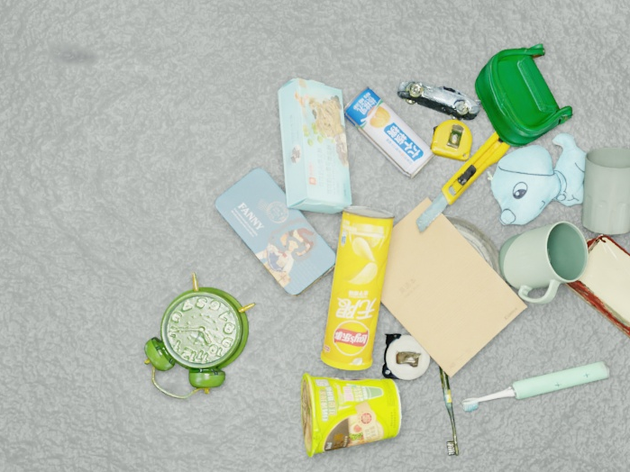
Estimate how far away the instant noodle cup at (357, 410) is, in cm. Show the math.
Edges: (301, 414), (400, 414)
Real size ≈ 13.5 cm
Size in the image = 400 - 301 = 99 px
Focal length ≈ 830 px
Depth = focal length · real size / size in the image = 830 · 13.5 / 99 = 113.2 cm
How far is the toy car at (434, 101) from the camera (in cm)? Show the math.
Edges: (399, 86), (479, 111)
Real size ≈ 12.0 cm
Size in the image = √((479 - 399)² + (111 - 86)²) = 84 px
Depth = focal length · real size / size in the image = 830 · 12.0 / 84 = 118.6 cm
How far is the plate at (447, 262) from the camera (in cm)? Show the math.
Edges: (400, 221), (500, 329)
Real size ≈ 21.1 cm
Size in the image = √((500 - 400)² + (329 - 221)²) = 147 px
Depth = focal length · real size / size in the image = 830 · 21.1 / 147 = 119.1 cm
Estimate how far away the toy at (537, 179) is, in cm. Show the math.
Edges: (490, 188), (586, 154)
Real size ≈ 14.7 cm
Size in the image = √((586 - 490)² + (188 - 154)²) = 102 px
Depth = focal length · real size / size in the image = 830 · 14.7 / 102 = 119.6 cm
